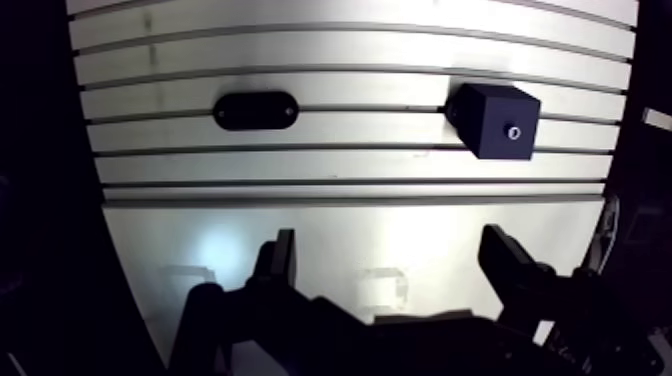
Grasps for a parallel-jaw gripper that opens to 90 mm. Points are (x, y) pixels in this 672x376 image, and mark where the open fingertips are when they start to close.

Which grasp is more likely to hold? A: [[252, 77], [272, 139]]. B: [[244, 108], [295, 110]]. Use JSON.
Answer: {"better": "A", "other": "too_narrow"}

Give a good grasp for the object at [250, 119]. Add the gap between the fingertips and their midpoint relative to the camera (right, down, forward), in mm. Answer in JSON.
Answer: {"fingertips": [[252, 82], [255, 136]], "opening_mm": 69, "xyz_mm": [-82, -100, 455]}

